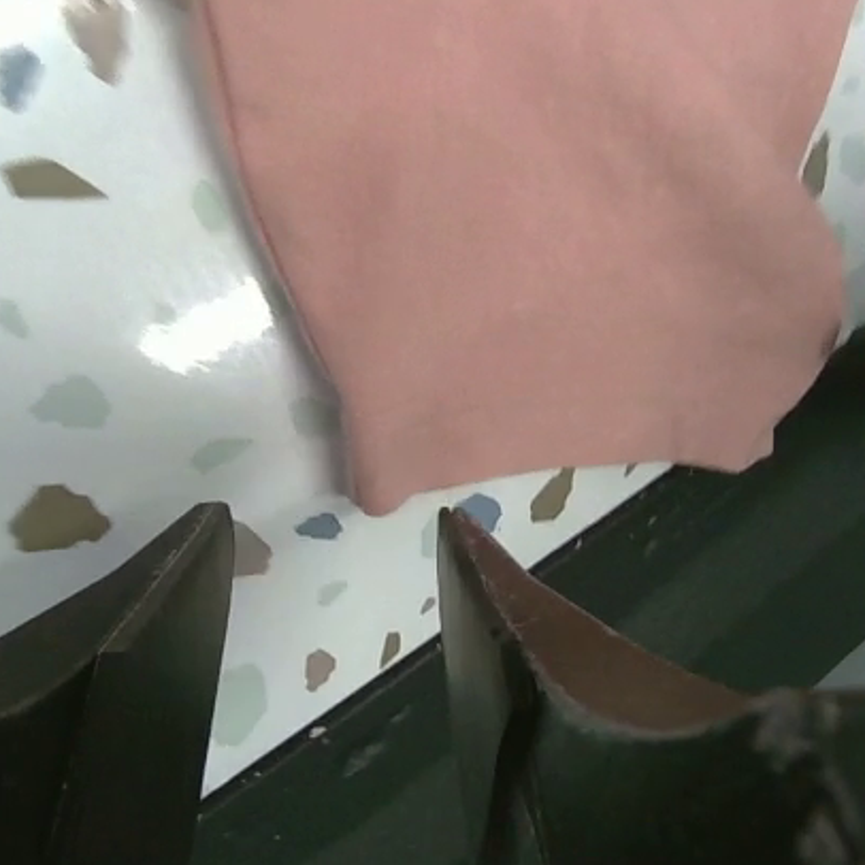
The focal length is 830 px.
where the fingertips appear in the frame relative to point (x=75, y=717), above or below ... Above
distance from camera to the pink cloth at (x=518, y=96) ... 208 millimetres
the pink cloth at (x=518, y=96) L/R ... Right
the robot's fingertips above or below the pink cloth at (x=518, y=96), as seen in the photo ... Below
